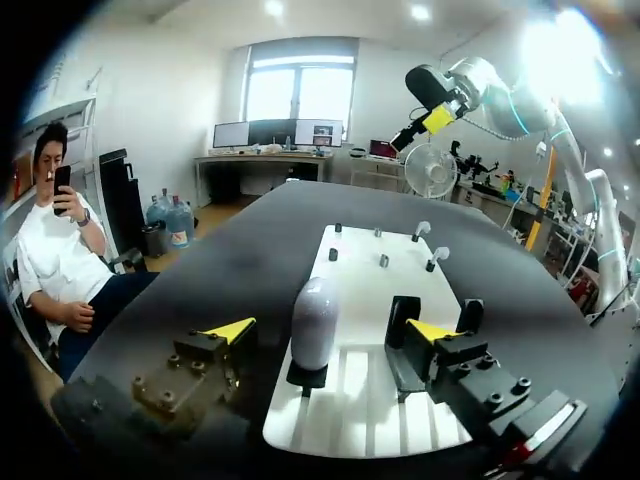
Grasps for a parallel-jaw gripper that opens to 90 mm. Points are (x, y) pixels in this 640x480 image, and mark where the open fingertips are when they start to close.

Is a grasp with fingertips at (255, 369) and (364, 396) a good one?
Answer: No

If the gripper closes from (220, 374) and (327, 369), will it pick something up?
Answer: No

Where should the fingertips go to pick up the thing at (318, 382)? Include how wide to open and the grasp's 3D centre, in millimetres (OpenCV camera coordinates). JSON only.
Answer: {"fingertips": [[275, 334], [353, 348]], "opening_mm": 44, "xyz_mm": [-9, 54, 107]}

